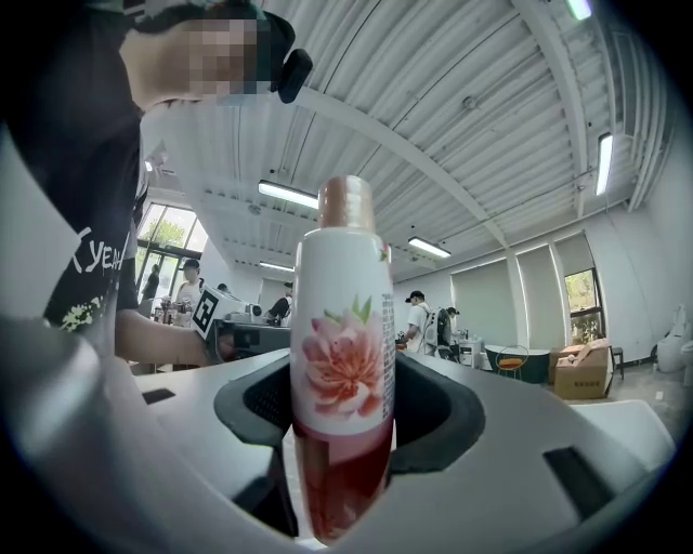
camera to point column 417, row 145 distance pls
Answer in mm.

1476mm

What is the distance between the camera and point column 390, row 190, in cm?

217.0cm

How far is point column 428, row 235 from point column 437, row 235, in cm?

22.1cm

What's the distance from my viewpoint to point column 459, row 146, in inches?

54.2in

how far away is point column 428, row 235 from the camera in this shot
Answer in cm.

331.4cm

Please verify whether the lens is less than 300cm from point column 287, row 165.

Yes

